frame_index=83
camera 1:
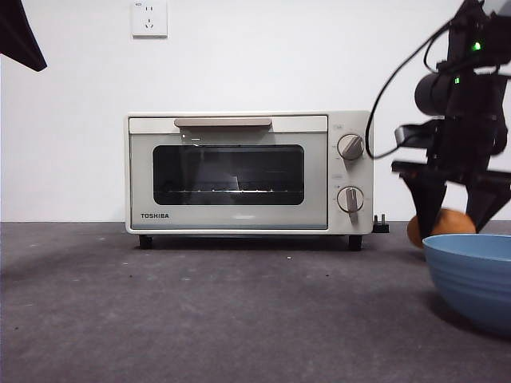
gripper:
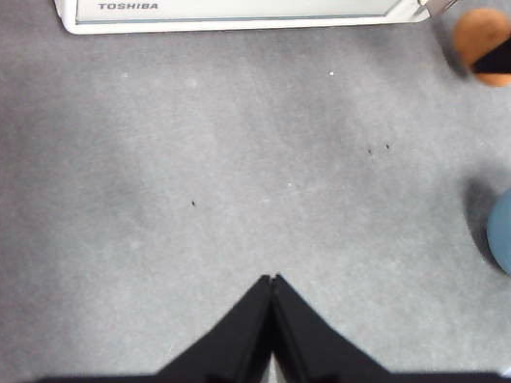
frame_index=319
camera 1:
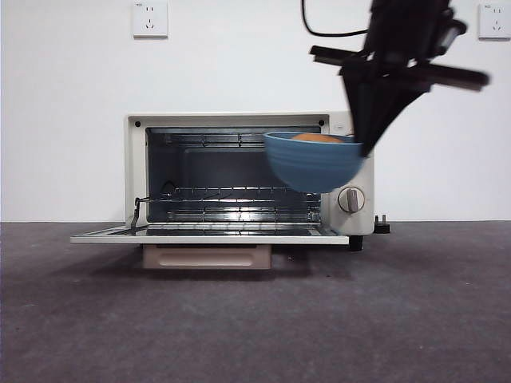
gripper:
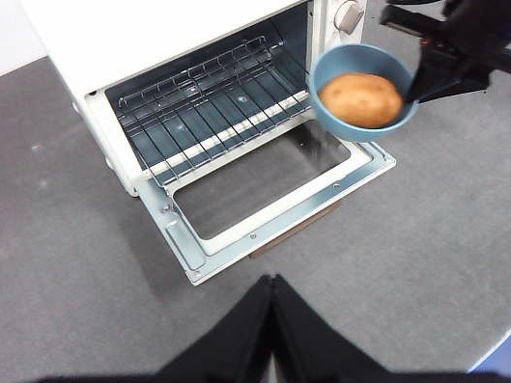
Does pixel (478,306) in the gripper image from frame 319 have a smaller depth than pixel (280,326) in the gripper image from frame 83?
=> No.
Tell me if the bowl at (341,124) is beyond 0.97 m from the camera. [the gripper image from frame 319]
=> No.
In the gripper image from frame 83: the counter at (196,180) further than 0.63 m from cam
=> No.
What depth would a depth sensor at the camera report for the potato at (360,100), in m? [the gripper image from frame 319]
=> 0.482 m.
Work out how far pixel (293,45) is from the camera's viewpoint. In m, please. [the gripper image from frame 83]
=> 0.435 m.
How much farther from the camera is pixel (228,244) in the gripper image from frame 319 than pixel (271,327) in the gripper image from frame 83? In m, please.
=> 0.385 m.
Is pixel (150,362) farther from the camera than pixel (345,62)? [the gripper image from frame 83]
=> No.
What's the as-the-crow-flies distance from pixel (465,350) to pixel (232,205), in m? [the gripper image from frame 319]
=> 0.319 m.
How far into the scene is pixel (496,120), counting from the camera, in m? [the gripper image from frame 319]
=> 0.628 m.
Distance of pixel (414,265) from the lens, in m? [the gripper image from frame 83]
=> 0.423 m.
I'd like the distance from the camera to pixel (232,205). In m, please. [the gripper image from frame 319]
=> 0.579 m.
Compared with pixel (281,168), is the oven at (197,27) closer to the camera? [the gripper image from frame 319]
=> Yes.
